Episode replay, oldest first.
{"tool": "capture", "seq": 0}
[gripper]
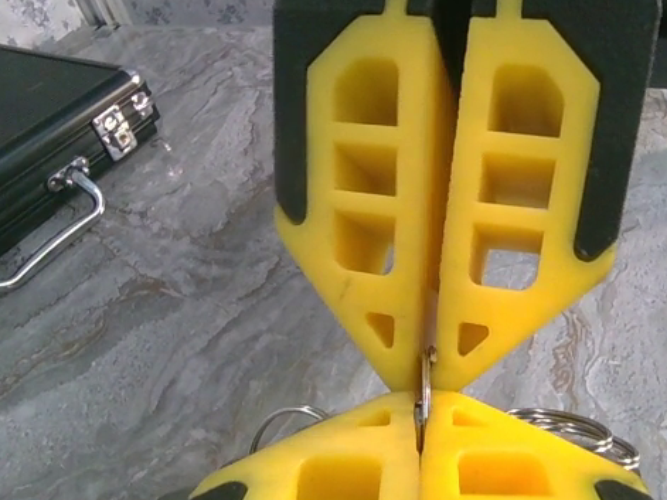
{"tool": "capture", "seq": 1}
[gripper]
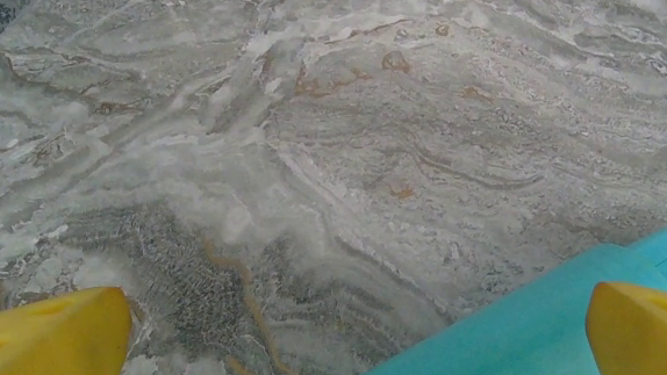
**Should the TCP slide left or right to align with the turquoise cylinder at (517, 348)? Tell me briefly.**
For the turquoise cylinder at (517, 348), it's right.

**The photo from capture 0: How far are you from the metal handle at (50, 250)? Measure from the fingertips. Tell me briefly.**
Approximately 391 mm.

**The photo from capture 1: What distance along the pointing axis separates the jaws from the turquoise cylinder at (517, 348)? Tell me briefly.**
That'd be 11 mm.

